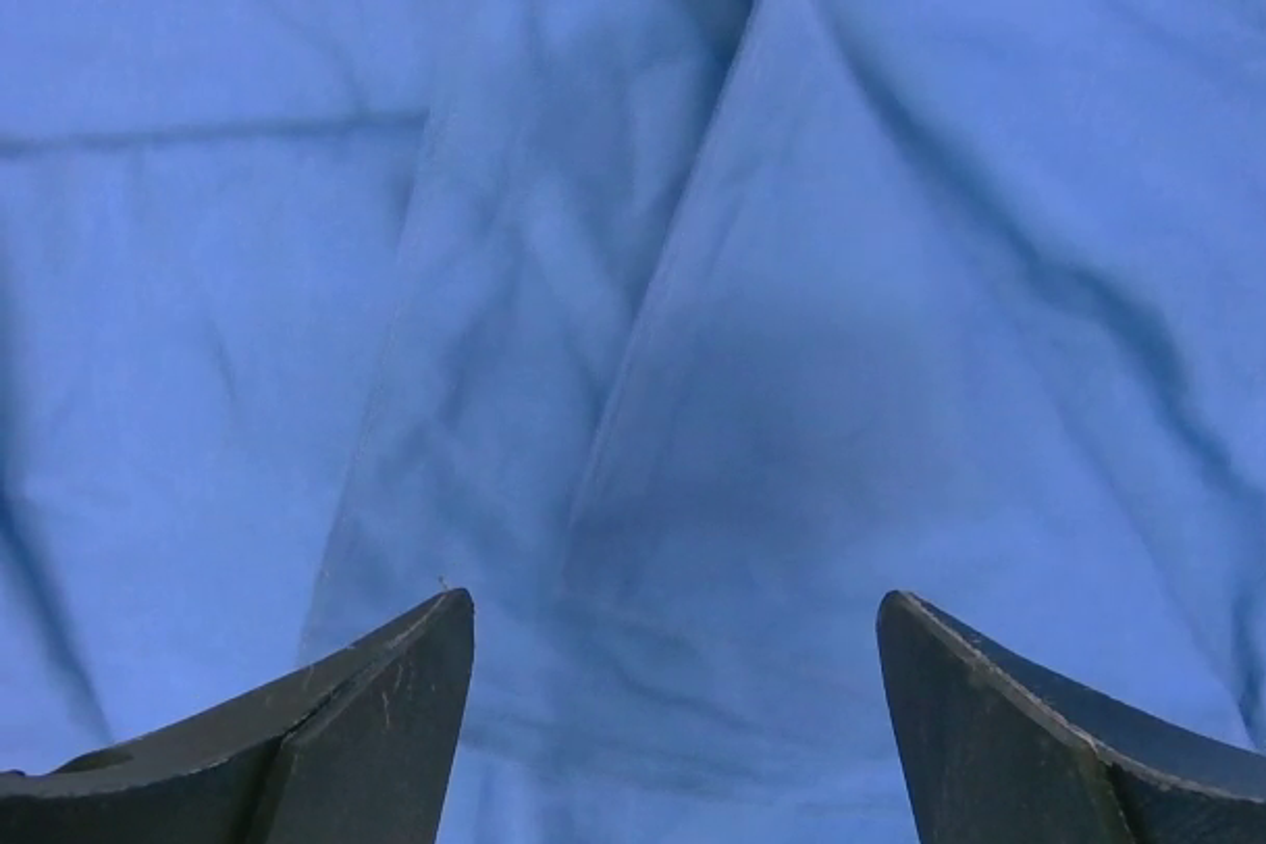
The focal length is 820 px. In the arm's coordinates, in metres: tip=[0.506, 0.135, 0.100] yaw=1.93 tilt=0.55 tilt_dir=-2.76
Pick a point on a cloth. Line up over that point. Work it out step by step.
Cloth: pixel (680, 327)
Going straight down, the gripper lands at: (681, 490)
Offset right in the image ≈ 0.000 m
Offset up in the image ≈ 0.043 m
Image right, in the arm's axes = (cos(yaw), sin(yaw)) = (cos(1.93), sin(1.93)) = (-0.352, 0.936)
Image up, in the arm's axes = (-sin(yaw), cos(yaw)) = (-0.936, -0.352)
Move = offset right × image right + offset up × image up = 0.000 × (-0.352, 0.936) + 0.043 × (-0.936, -0.352) = (-0.040, -0.015) m
Goal = tip + move = (0.506, 0.135) + (-0.040, -0.015) = (0.466, 0.120) m
Length of the move = √((-0.040)² + (-0.015)²) = 0.043 m
Already lined up (within 0.02 m)? 0.043 ≥ 0.02, so no
